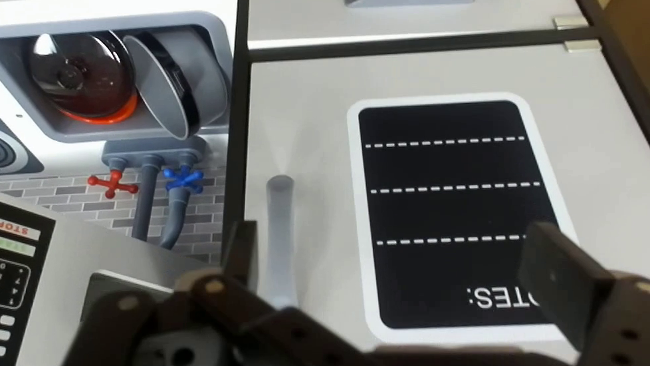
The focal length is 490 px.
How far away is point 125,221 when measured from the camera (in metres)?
0.62

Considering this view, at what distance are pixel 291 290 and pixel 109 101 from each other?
0.39 m

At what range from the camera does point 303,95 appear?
0.37m

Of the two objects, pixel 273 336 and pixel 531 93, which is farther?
pixel 531 93

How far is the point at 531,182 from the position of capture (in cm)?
32.6

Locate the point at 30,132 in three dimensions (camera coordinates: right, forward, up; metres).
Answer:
(-0.361, 0.581, 0.062)

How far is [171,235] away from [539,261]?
43.5 cm

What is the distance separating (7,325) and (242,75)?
23.5 cm

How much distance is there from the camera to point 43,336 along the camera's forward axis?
300 mm

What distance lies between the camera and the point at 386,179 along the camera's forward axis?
1.086 feet

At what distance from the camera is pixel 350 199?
12.77 inches

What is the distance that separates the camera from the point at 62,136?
1.917ft

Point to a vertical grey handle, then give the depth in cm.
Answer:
(281, 232), 28.4 cm

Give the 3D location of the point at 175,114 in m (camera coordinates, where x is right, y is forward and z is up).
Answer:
(-0.163, 0.524, 0.074)

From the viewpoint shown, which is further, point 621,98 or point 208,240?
point 208,240

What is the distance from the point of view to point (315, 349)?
0.09m

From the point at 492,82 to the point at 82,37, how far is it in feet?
1.31

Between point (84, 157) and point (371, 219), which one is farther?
point (84, 157)
